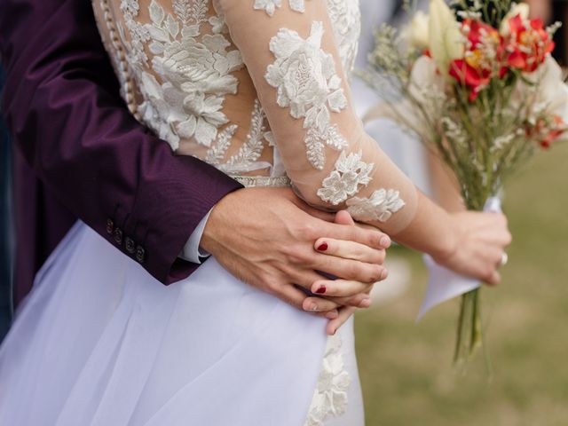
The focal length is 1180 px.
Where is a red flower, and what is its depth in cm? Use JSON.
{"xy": [479, 57], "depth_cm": 137.5}
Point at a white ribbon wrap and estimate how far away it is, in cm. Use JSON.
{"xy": [448, 278], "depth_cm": 143.3}
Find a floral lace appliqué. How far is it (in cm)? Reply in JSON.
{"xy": [307, 89], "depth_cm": 110.3}
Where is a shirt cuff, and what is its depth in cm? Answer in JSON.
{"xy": [194, 243], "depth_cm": 117.9}
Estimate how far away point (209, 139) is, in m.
1.20
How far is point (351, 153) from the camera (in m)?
1.15
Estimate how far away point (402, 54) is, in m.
1.55
